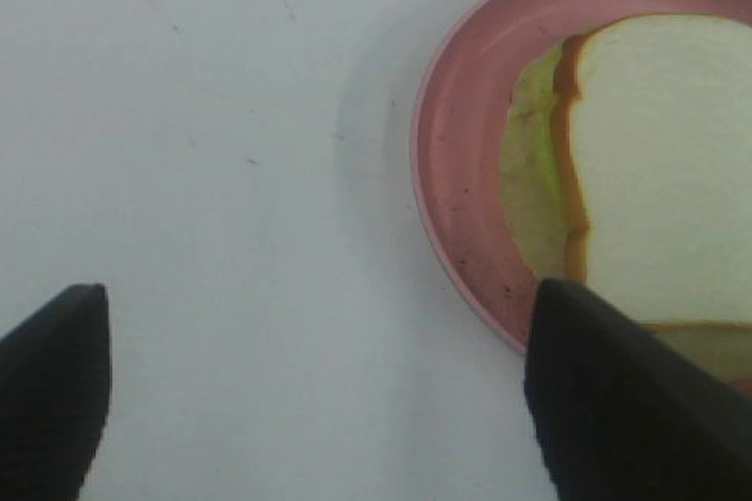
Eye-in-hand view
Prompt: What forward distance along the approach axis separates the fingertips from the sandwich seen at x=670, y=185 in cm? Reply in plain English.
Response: 17.3 cm forward.

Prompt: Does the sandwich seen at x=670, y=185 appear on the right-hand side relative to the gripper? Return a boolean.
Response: True

